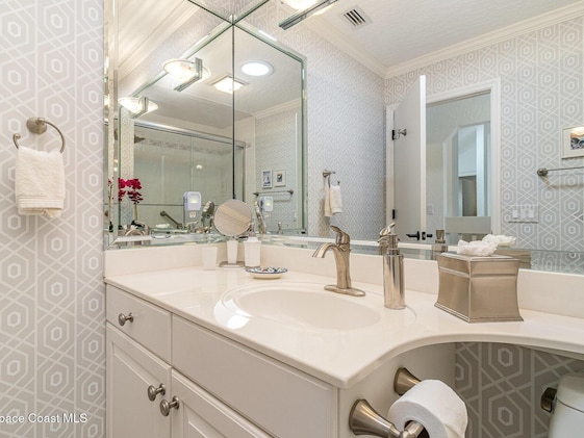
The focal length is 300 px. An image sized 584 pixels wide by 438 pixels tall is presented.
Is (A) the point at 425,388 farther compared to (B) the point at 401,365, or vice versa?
(B) the point at 401,365

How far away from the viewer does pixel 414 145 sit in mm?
1069

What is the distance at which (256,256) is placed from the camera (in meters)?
1.33

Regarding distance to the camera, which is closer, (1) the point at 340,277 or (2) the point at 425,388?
(2) the point at 425,388

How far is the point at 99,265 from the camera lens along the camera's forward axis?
1.09m

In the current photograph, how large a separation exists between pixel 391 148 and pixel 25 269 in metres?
1.32

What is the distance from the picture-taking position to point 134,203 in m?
1.27

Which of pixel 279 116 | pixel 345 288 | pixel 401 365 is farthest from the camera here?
pixel 279 116

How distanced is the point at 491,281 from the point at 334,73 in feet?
3.50

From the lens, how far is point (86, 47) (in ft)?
3.44

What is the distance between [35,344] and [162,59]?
1330 mm

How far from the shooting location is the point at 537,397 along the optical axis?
0.77 metres

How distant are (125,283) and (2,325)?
1.16 feet

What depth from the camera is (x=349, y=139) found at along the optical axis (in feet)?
4.10

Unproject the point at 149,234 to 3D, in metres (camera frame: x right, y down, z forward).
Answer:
(-0.64, 0.07, 1.30)

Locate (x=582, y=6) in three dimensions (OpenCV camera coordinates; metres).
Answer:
(0.73, -0.54, 0.77)

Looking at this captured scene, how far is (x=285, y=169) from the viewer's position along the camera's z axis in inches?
64.0

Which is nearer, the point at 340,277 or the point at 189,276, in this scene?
the point at 340,277

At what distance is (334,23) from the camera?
4.26ft

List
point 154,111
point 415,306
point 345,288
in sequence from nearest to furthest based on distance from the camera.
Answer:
1. point 415,306
2. point 345,288
3. point 154,111

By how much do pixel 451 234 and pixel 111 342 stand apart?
1.22 metres

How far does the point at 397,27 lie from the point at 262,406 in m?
1.27

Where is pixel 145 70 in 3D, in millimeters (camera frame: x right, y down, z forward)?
(-687, -696, 1363)
